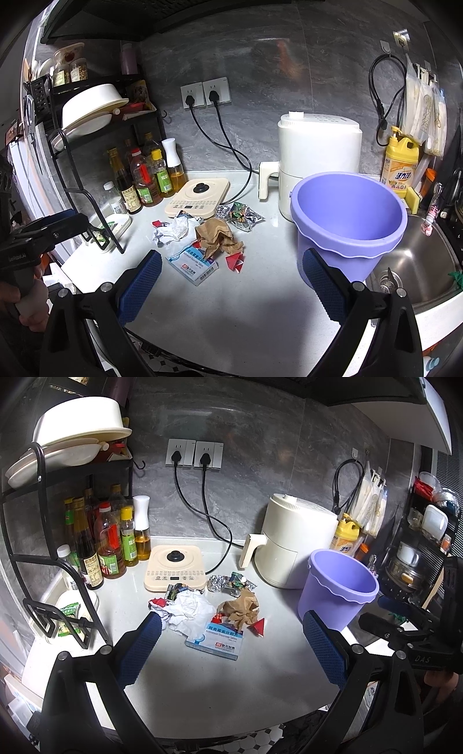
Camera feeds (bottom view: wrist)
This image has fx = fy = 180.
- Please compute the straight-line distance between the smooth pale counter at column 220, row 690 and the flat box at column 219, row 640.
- 4.0in
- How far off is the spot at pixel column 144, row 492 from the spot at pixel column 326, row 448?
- 27.4in
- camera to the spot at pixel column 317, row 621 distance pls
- 3.6in
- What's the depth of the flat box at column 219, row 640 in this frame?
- 12.8in
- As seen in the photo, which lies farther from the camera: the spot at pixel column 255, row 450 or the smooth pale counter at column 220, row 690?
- the spot at pixel column 255, row 450
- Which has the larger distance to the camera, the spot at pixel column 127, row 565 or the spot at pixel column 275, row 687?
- the spot at pixel column 127, row 565
